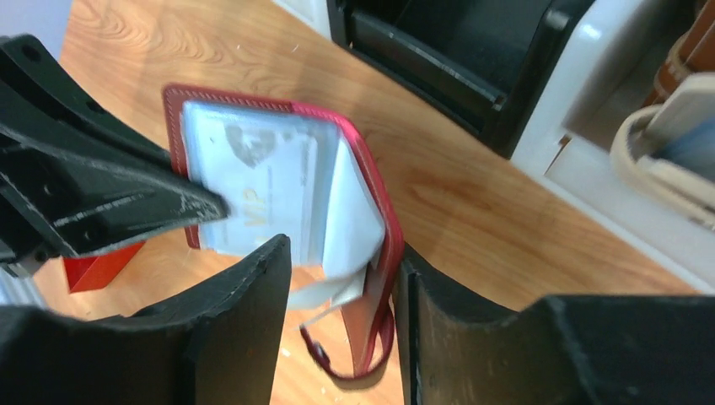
**How big is the sideways gap from the hand to the card holder at column 361, row 227, and which way? No need to be exact.**
Right: 1cm

**distance from camera to the card holder at column 361, row 227?
A: 9cm B: 14cm C: 5cm D: 21cm**
B

